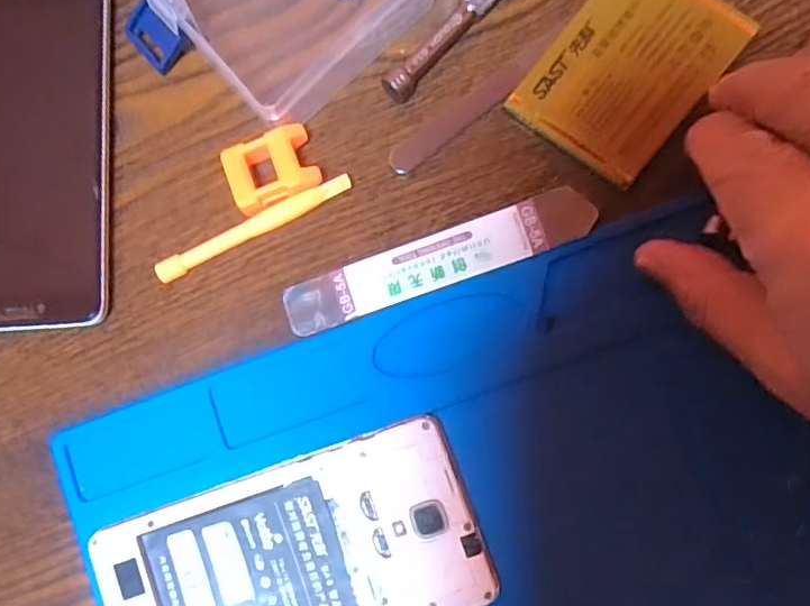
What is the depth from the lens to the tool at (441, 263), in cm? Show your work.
Opposite edges: (286, 318), (593, 205)
Actual span parallel to the image plane ≈ 12.3 cm
Span in pixels = √((593 - 286)² + (318 - 205)²) = 327 px
Focal length ≈ 630 px
Distance from the camera = focal length × actual span / span in pixels = 630 × 12.3 / 327 = 23.7 cm
